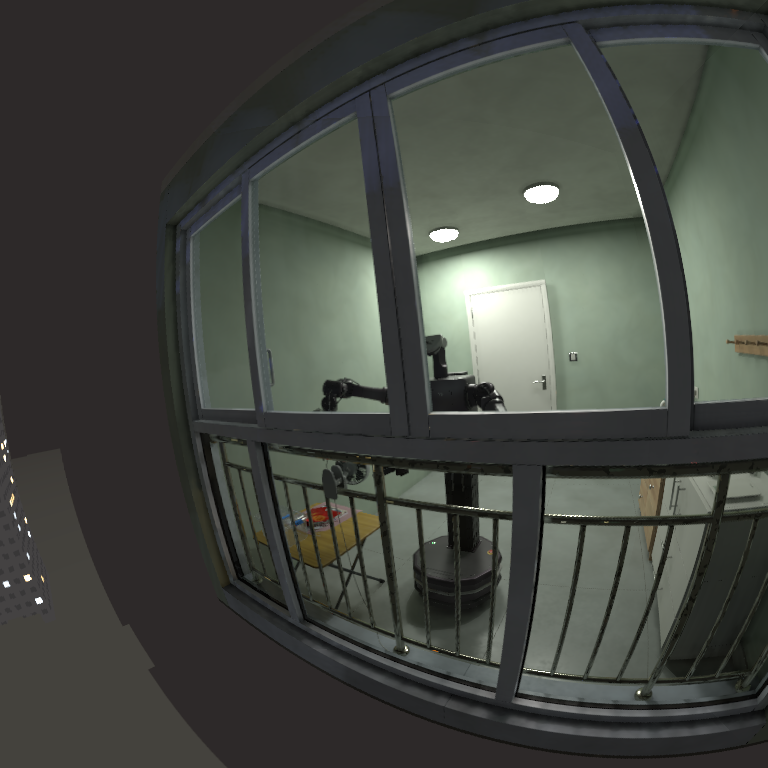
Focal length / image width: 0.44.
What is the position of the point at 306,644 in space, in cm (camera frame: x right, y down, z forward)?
(-36.1, 121.2, 123.5)

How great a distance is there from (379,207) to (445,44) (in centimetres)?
57.8

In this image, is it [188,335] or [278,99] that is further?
[188,335]

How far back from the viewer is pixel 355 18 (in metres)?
0.680

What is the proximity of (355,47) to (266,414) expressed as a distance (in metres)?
1.328

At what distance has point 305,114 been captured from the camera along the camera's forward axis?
3.015ft

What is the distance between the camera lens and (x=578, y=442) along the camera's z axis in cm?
63.2

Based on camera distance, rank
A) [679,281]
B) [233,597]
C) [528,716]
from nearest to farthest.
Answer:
[679,281] < [528,716] < [233,597]

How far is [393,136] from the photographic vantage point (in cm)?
77.4

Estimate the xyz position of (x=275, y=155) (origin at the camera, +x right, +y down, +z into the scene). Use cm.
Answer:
(-40.9, -86.0, 103.9)

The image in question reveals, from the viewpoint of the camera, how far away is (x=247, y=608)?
1506 millimetres

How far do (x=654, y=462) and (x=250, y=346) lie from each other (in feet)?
4.246

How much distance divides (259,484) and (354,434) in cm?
59.3

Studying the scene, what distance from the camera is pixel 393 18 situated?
613 millimetres

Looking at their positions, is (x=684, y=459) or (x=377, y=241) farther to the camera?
(x=377, y=241)

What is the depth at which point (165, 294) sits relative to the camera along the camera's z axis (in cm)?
152.9

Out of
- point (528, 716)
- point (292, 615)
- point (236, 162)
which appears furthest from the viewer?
point (292, 615)

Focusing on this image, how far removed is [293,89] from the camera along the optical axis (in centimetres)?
86.2

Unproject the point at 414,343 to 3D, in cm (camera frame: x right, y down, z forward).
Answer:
(7.5, -9.9, 82.9)

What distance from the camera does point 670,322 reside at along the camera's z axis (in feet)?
1.627

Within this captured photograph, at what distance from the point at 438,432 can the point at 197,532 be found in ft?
5.566

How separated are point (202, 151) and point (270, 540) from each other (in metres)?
1.868

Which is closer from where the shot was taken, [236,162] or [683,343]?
[683,343]
